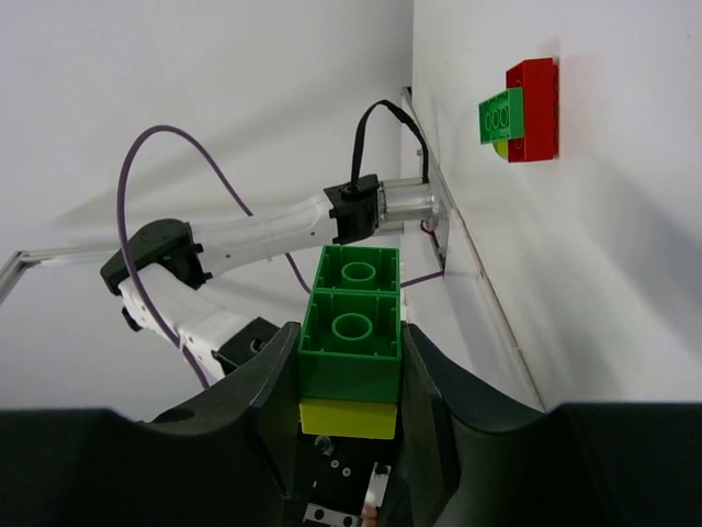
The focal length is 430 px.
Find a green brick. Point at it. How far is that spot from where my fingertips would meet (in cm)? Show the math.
Where the fingertips would meet: at (350, 331), depth ≈ 14.9 cm
Green brick: at (500, 112), depth ≈ 29.7 cm
Forward = object depth − fingertip depth = 29.7 − 14.9 = 14.8 cm
Right of the fingertips ≈ 10.1 cm
Down from the fingertips ≈ -13.0 cm
Total distance = √(forward² + right² + down²) = √(14.8² + 10.1² + (-13.0)²) = 22.1 cm
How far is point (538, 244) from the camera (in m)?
0.329
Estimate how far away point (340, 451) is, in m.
0.277
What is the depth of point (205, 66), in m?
0.835
